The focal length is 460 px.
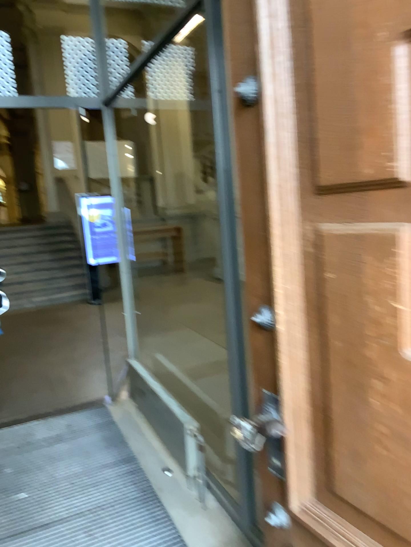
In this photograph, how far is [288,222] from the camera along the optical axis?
38.8 inches

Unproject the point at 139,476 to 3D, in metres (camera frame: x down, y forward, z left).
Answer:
(1.17, 2.61, 0.38)

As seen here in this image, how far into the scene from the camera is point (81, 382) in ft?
13.5

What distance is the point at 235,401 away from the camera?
1.93 m

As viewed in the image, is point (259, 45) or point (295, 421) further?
point (295, 421)

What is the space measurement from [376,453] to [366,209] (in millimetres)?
458

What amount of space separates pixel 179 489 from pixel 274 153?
2.06 meters

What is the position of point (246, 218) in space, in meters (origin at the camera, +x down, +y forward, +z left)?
(-0.13, 1.11, -0.10)

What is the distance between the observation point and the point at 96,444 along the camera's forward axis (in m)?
3.01

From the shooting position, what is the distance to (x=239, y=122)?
3.55ft

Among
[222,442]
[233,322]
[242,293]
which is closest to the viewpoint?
[242,293]

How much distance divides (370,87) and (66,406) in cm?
350

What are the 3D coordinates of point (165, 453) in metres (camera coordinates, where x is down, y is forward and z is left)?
(1.10, 2.78, 0.25)

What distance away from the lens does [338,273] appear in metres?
0.88

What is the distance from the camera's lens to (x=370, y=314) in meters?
0.83

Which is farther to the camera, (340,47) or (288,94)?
(288,94)

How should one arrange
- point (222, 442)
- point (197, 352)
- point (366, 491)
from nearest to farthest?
1. point (366, 491)
2. point (222, 442)
3. point (197, 352)

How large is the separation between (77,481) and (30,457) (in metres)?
0.49

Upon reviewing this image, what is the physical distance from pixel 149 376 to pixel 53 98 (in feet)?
6.92

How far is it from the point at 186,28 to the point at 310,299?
1.54 meters

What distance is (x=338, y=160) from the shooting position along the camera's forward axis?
836 millimetres

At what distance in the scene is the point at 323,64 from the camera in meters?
0.83

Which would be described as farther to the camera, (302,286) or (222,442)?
(222,442)
